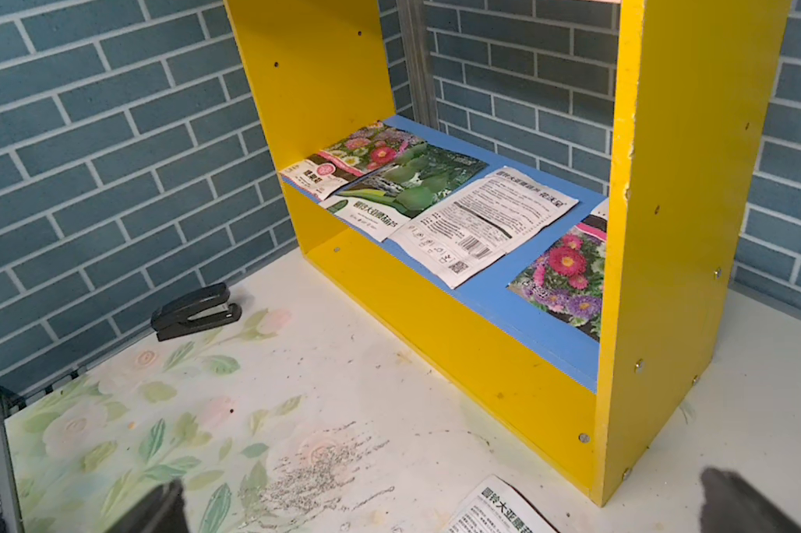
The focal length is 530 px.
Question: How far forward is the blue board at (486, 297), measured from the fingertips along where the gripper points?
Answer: 31.5 centimeters.

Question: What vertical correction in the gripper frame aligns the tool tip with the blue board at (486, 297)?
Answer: Down: 19.1 centimeters.

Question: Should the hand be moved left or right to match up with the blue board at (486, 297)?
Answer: Right.

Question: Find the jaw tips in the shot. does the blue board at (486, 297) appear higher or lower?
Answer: Higher.

